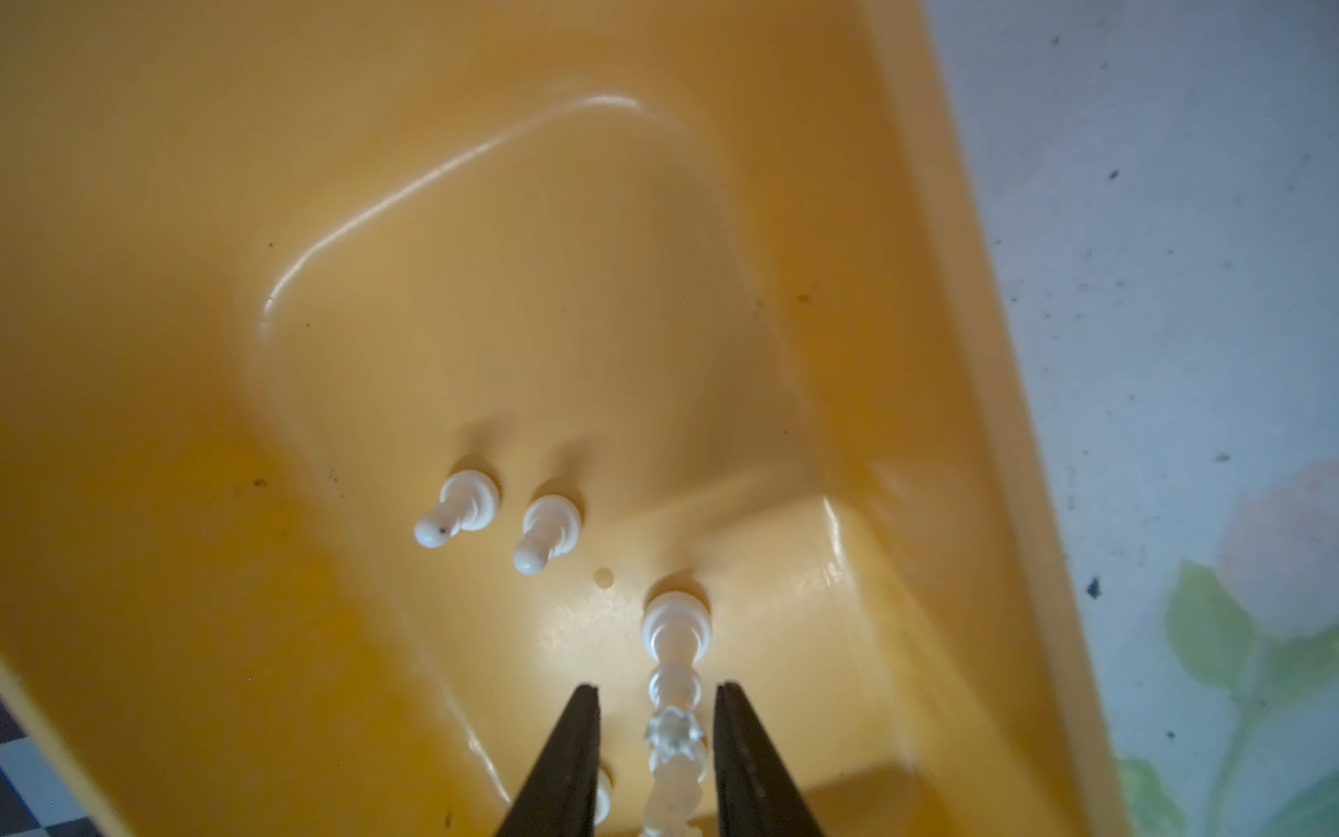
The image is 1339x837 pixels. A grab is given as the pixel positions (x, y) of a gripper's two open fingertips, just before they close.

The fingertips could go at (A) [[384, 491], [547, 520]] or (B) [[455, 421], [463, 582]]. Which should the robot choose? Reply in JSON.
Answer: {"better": "B", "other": "blocked"}

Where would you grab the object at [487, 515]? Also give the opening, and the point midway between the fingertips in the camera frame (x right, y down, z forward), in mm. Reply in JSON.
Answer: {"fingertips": [[451, 427], [479, 578]], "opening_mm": 40, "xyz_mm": [-51, 16, 126]}

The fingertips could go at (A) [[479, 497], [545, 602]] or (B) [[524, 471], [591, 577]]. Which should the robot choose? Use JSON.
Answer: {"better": "B", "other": "slips"}

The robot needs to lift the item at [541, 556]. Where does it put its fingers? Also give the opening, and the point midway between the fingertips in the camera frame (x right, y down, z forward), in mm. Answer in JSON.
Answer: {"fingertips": [[510, 586], [588, 463]], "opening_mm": 40, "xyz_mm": [-29, 21, 126]}

